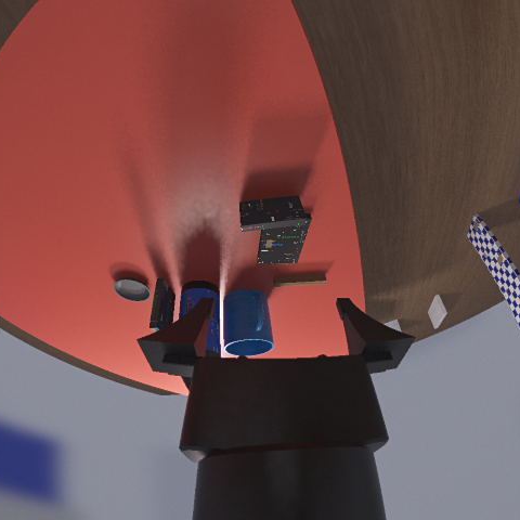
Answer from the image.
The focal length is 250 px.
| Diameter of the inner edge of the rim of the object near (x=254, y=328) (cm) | 8cm |
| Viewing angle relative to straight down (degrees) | 50° |
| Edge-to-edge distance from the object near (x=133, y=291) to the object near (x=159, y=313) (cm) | 2cm |
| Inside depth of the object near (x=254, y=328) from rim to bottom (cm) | 9cm |
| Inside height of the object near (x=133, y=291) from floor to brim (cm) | 1cm |
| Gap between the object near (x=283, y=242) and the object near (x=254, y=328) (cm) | 6cm |
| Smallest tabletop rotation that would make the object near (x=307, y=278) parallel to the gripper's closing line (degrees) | 3° |
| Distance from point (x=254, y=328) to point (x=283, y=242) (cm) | 15cm |
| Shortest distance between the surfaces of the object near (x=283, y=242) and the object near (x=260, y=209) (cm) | 1cm |
